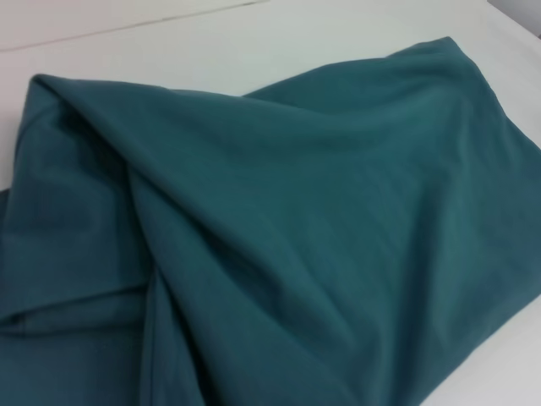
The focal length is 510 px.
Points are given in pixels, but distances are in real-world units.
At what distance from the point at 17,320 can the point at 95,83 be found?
0.15 metres

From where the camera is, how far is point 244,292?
29.3 cm

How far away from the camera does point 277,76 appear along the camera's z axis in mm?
465

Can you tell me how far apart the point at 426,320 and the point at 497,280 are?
3.39 inches

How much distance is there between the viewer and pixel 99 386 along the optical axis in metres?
0.24

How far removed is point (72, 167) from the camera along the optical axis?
0.29m

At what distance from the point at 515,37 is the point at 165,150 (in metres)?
0.63

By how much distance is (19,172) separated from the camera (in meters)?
0.28

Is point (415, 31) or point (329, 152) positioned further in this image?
point (415, 31)

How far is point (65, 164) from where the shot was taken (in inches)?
11.53

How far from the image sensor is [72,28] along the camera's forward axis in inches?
16.19

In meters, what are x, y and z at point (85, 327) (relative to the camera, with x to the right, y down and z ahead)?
(-0.090, 0.061, 0.260)

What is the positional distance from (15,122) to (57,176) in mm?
72

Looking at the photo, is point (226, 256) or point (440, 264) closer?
point (226, 256)

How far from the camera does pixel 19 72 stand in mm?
360

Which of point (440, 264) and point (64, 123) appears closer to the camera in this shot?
point (64, 123)

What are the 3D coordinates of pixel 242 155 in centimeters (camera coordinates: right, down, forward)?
(-1.6, -3.6, 35.4)

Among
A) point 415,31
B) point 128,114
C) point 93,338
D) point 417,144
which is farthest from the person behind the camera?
point 415,31

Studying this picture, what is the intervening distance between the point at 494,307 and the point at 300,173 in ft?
0.54

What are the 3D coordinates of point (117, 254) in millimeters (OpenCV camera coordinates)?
(-82, 26, 286)

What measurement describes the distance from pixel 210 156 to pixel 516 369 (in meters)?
0.24

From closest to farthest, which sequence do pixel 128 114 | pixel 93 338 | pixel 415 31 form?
pixel 93 338 → pixel 128 114 → pixel 415 31

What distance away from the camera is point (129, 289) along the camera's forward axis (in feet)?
0.91
